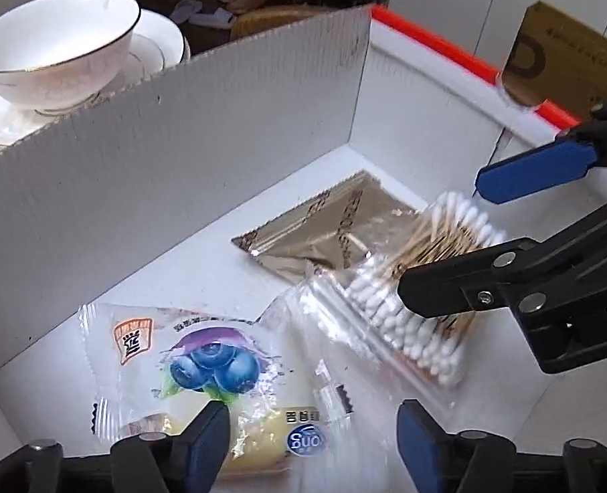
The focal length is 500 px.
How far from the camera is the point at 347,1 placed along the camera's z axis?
6.058ft

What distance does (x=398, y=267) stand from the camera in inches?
8.55

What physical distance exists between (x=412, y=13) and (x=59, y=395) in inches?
75.62

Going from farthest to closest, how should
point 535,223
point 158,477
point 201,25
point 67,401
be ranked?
point 201,25 → point 535,223 → point 67,401 → point 158,477

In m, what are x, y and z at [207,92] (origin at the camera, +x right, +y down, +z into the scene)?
(-0.044, -0.072, 0.224)

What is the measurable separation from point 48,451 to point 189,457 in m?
0.030

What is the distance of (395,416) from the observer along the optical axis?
222 mm

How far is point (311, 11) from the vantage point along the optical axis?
1.452ft

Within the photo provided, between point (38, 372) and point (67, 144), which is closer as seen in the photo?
point (67, 144)

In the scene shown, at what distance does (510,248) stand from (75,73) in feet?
0.813

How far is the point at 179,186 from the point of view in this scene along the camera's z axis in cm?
24.8

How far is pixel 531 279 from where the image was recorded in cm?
12.2

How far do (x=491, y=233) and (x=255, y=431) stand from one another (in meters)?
0.134

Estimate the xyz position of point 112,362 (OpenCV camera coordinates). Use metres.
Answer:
(-0.075, 0.044, 0.183)

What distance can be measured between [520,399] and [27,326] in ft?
0.818

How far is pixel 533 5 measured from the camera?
1351mm

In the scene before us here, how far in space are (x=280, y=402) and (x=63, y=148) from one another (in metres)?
0.129

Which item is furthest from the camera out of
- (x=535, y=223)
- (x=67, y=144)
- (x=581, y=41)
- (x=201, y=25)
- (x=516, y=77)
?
(x=201, y=25)

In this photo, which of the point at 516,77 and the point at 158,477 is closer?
the point at 158,477

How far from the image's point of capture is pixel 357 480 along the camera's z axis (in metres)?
0.201

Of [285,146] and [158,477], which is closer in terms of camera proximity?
[158,477]

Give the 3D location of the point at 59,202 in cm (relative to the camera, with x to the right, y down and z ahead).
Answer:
(-10.2, -2.0, 19.4)

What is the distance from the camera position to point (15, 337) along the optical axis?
211mm
